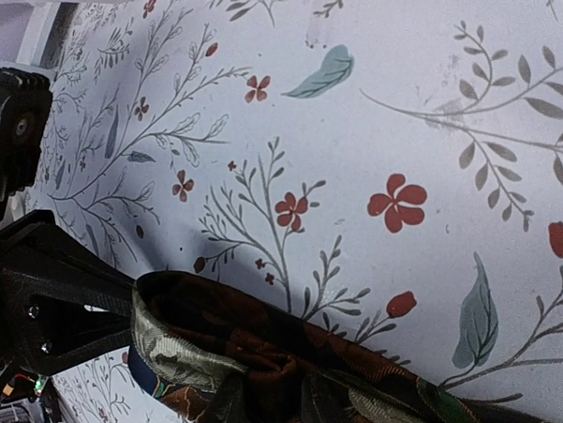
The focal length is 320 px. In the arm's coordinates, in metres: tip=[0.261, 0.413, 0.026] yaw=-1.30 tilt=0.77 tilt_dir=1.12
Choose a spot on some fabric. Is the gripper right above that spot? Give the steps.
Fabric: at (212, 344)
Spot straight below the gripper: (296, 371)
Offset right in the picture ≈ -0.017 m
Offset up in the picture ≈ 0.014 m
Picture right, in the arm's axes = (cos(yaw), sin(yaw)) = (cos(-1.30), sin(-1.30)) = (0.267, -0.964)
Picture up, in the arm's axes = (-sin(yaw), cos(yaw)) = (0.964, 0.267)
Move = offset right * picture right + offset up * picture up = -0.017 * (0.267, -0.964) + 0.014 * (0.964, 0.267) = (0.009, 0.020) m
Target = tip + move = (0.261, 0.413) + (0.009, 0.020) = (0.270, 0.433) m
Distance to move = sqrt(0.009^2 + 0.020^2) = 0.022 m
Lined up (within 0.02 m)? 0.022 >= 0.02, so no
